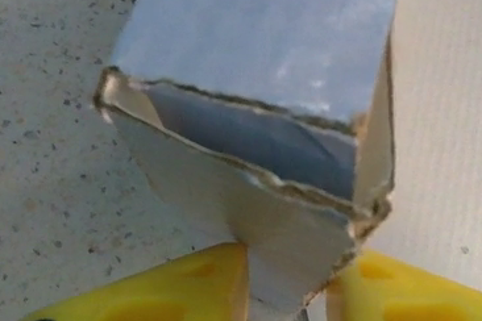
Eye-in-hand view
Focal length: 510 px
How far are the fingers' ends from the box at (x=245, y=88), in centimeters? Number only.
5.1
